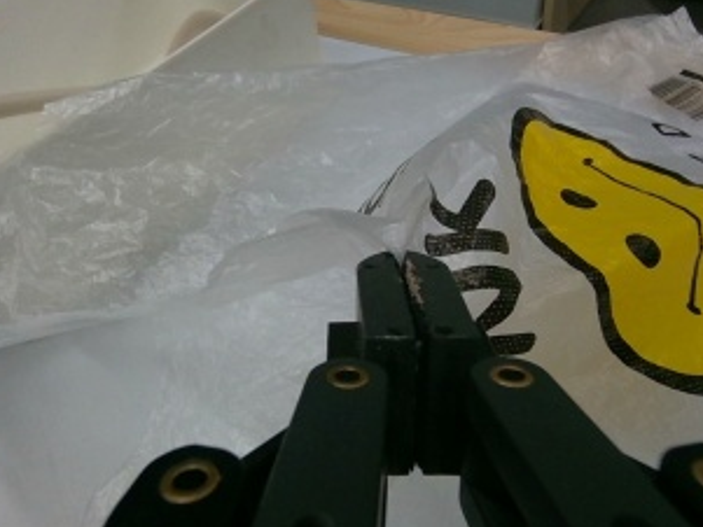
Depth to pixel (379, 437), please. I need it in centimetres. Answer in JSON.
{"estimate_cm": 6.0}

Need depth of pixel (164, 192) from the camera. I need it in centimetres. Answer in JSON.
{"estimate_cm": 23.6}

Pixel (372, 509) is how far from the camera, in centimetres? Answer in JSON.
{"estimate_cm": 5.0}

What is the range offset of pixel (40, 145) behind pixel (493, 504), in centimetres? Answer in JSON.
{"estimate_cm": 14.1}

Depth estimate for pixel (188, 164), please. I need it in centimetres. Answer in JSON.
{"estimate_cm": 23.8}

Let me know whether pixel (138, 430) is farther from the camera than 10 cm. Answer in JSON.
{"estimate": true}

Give the 3D distance separating pixel (379, 437) and pixel (138, 430). I need it in centimetres. Answer in JSON.
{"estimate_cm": 19.3}

